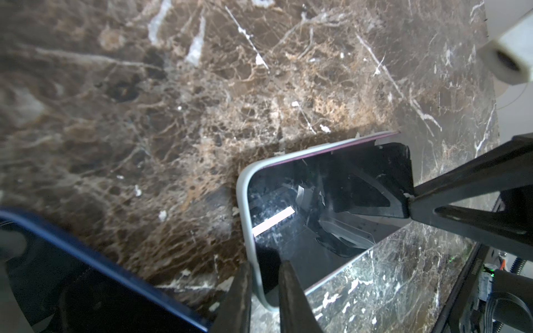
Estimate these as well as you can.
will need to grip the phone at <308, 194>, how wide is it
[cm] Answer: 7.5
